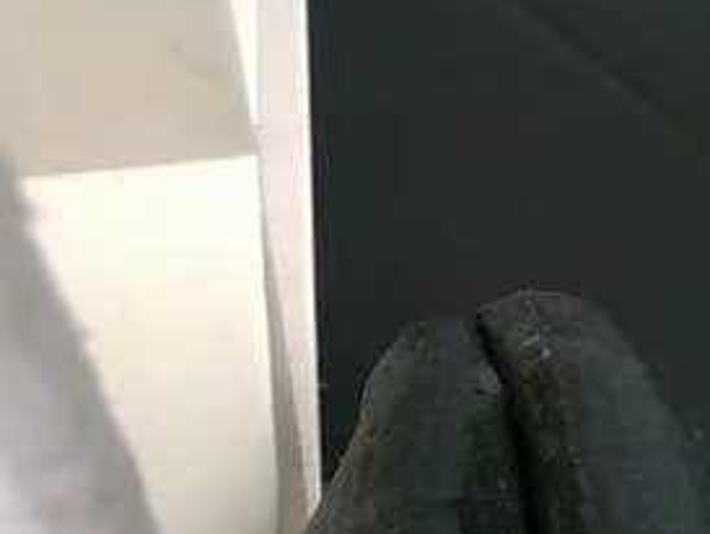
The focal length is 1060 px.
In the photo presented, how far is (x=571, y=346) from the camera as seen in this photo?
7.4cm

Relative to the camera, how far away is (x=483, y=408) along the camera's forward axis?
70 millimetres

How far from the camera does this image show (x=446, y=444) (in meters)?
0.068

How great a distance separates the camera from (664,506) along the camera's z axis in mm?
63

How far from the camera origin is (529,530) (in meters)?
0.071

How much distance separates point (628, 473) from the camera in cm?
6.5

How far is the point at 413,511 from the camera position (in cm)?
6.5
